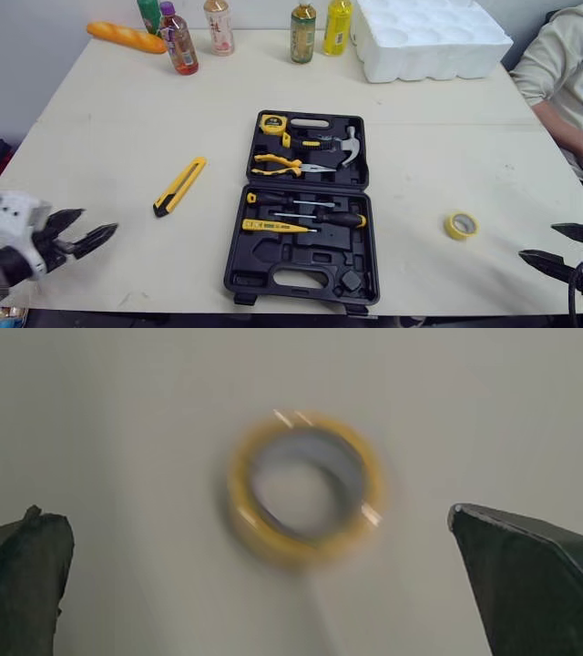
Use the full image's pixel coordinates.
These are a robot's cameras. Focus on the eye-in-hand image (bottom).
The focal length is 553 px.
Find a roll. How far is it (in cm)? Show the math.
Location: (304, 487)
Endpoints: (227, 490), (383, 490)
Size in the image = 383 − 227 = 156 px
Real size ≈ 4.5 cm
Depth = focal length × real size / size in the image = 553 × 4.5 / 156 = 16.0 cm
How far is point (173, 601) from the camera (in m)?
0.150
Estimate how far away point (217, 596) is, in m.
0.151
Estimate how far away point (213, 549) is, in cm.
15.6
